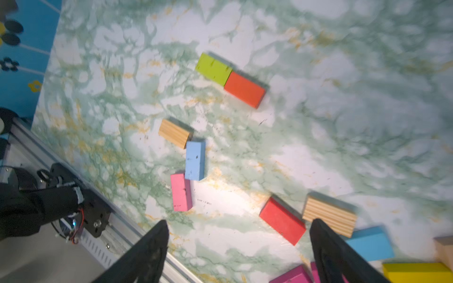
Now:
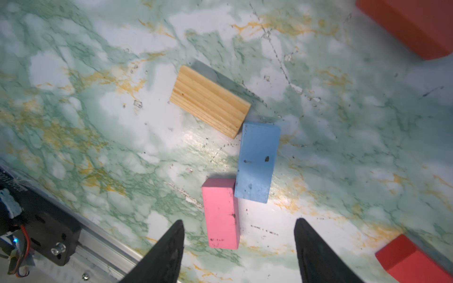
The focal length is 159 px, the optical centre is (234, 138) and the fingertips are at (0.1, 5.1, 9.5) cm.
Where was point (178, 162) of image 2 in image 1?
[162, 165]
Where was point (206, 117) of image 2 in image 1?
[172, 140]
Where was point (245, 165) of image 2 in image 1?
[188, 161]
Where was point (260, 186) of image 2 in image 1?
[195, 171]
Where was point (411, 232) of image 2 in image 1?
[274, 195]
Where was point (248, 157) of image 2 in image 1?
[189, 157]
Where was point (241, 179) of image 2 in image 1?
[187, 169]
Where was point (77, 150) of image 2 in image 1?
[116, 163]
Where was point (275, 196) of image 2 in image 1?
[207, 180]
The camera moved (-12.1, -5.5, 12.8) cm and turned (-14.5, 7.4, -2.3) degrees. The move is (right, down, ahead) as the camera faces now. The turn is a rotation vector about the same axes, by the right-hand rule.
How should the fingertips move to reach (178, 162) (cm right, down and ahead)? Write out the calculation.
Same point in image 1: (162, 165)
Lens distortion: small
Corrected for the turn = (162, 165) rotated by (14.5, -7.4, 2.3) degrees = (136, 121)
Parallax in x = 136 - 178 = -42 px
Pixels from centre = 136 - 234 = -98 px
Depth = (focal length × move right - pixels from centre × move ahead) / parallax = (159 × (-12.1) - (-98) × 12.8) / (-42) = (-1923.9 - (-1254.4)) / (-42) = -669.5 / (-42) = 15.9 cm
Right of the camera ≈ -5.8 cm
Down from the camera ≈ 2.2 cm
From the fingertips = (right, down, depth) - fingertips = (-5.8, 2.2, 15.9) - (0.1, 5.1, 9.5) = (-5.9, -2.9, 6.4) cm
Would the fingertips close on that exact spot? no
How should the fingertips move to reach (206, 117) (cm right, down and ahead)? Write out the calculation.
Same point in image 1: (172, 140)
Lens distortion: small
Corrected for the turn = (172, 140) rotated by (14.5, -7.4, 2.3) degrees = (145, 95)
Parallax in x = 145 - 206 = -61 px
Pixels from centre = 145 - 234 = -89 px
Depth = (focal length × move right - pixels from centre × move ahead) / parallax = (159 × (-12.1) - (-89) × 12.8) / (-61) = (-1923.9 - (-1139.2)) / (-61) = -784.7 / (-61) = 12.9 cm
Right of the camera = (x - centre x) × depth / focal length = (206 - 234) × 12.9 / 159 = -2.3 cm
Down from the camera = (y - centre y) × depth / focal length = (117 - 138) × 12.9 / 159 = -1.7 cm
From the fingertips = (right, down, depth) - fingertips = (-2.3, -1.7, 12.9) - (0.1, 5.1, 9.5) = (-2.4, -6.8, 3.4) cm
Would the fingertips close on that exact spot? no
